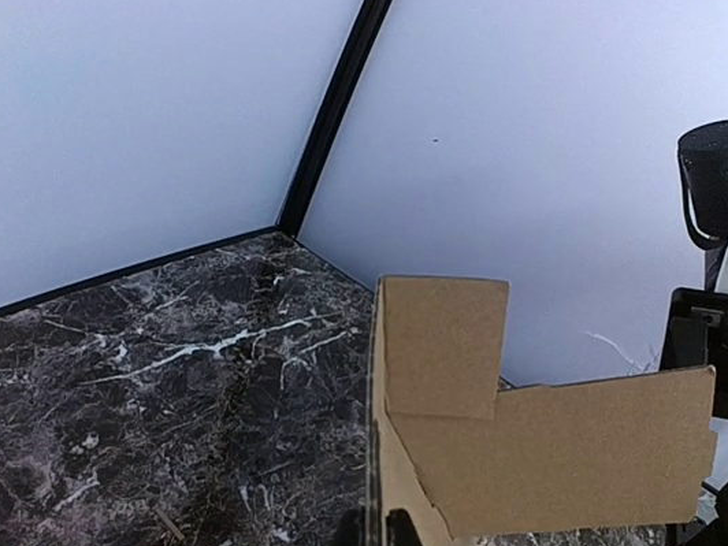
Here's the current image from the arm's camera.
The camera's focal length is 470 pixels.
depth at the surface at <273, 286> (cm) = 60
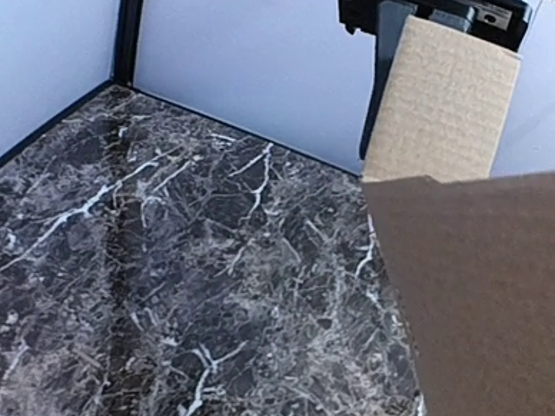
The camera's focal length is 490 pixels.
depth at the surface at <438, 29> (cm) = 15
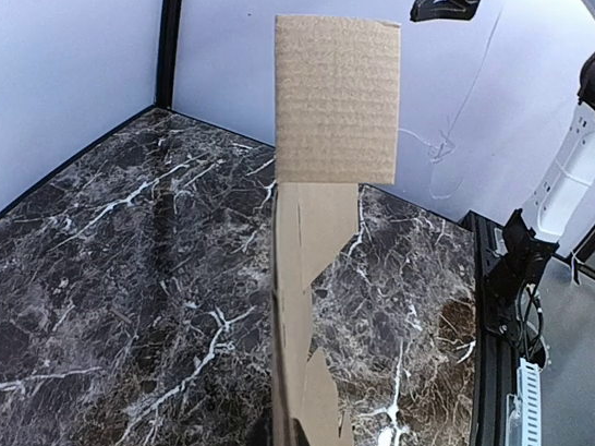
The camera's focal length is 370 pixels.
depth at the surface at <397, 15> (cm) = 57
